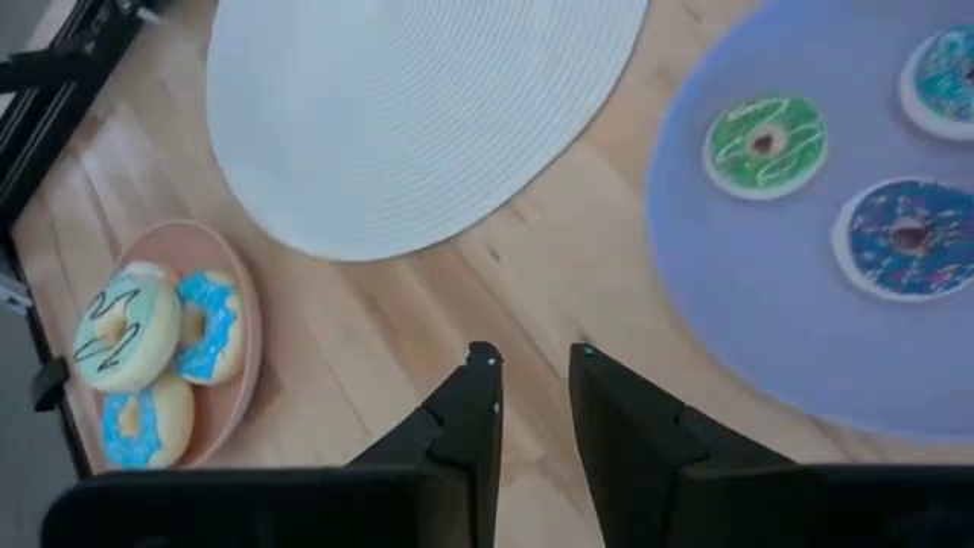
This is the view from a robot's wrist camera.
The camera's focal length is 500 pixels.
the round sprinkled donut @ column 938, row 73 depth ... 19.9 cm
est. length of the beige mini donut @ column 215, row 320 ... 7.9 cm
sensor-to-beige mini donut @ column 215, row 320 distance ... 34.2 cm
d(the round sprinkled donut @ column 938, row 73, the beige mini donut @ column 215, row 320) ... 41.4 cm
